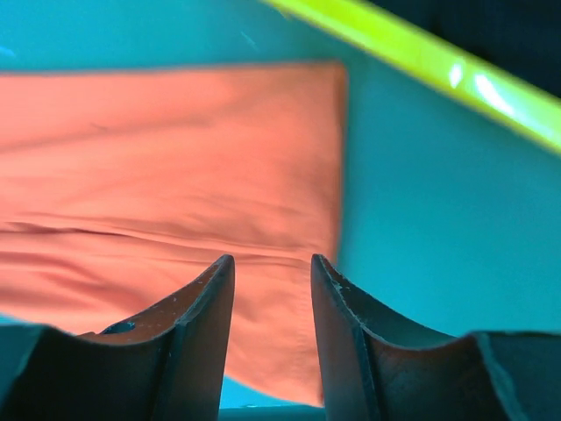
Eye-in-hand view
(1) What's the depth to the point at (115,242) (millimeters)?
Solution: 248 mm
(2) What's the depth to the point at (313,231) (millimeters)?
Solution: 211 mm
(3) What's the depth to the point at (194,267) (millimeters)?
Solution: 236 mm
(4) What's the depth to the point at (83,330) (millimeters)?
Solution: 281 mm
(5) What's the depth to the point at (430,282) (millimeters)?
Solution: 199 mm
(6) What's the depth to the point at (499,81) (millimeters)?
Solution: 113 mm
